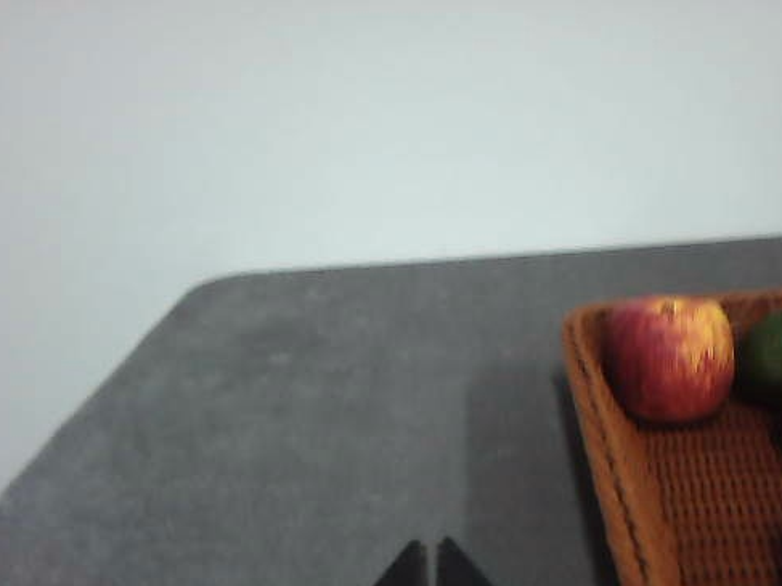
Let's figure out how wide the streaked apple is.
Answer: 0.068 m
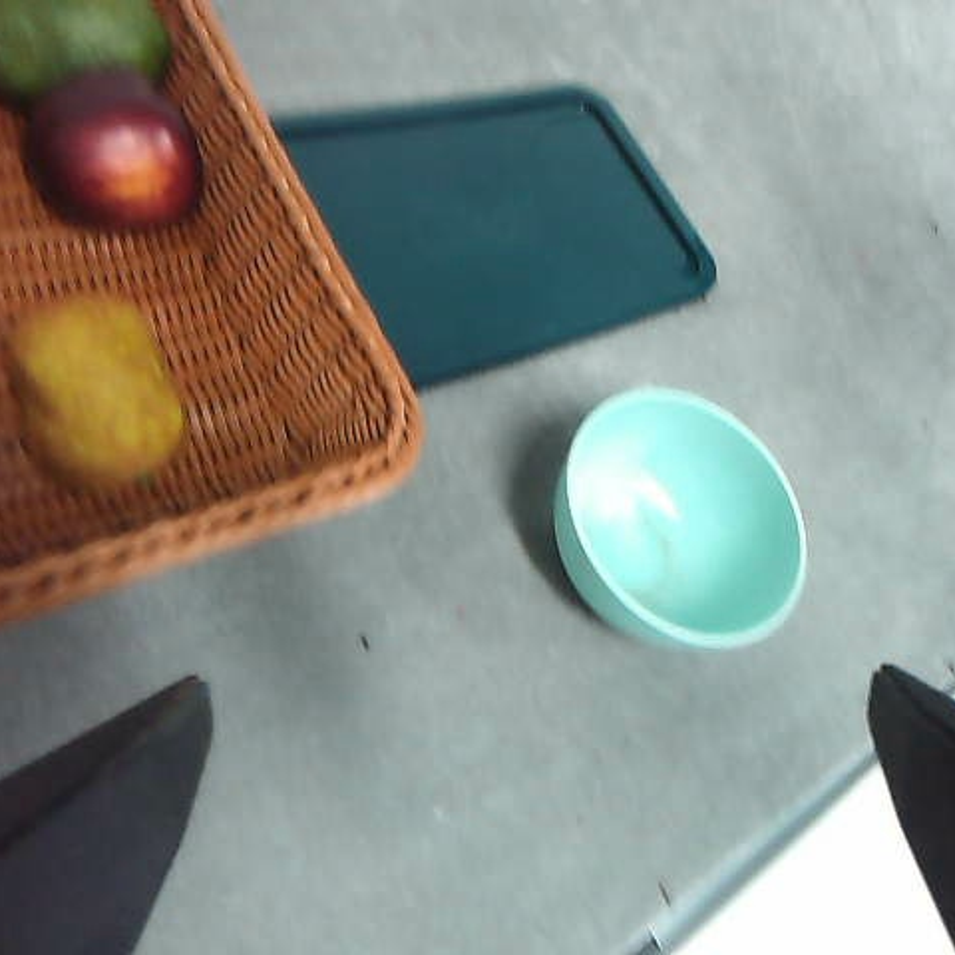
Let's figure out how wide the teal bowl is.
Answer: 0.120 m
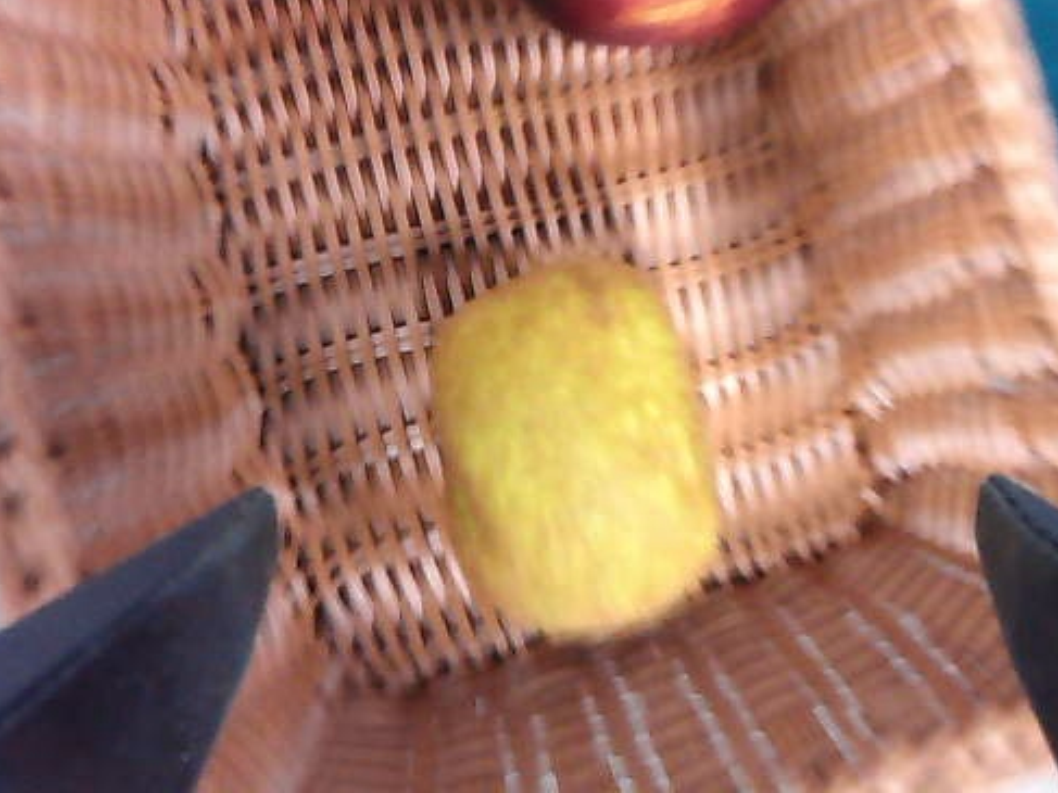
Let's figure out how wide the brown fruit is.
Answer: 0.049 m
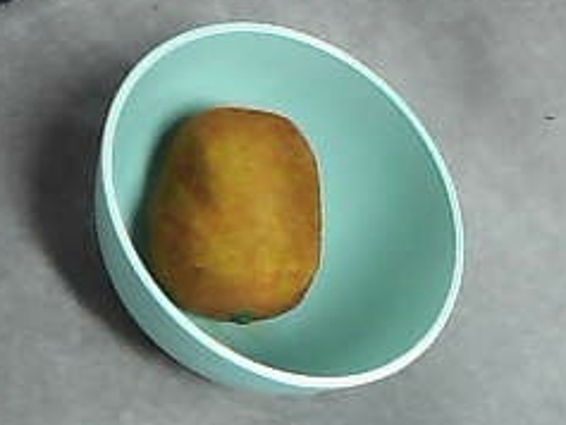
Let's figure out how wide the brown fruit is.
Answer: 0.055 m
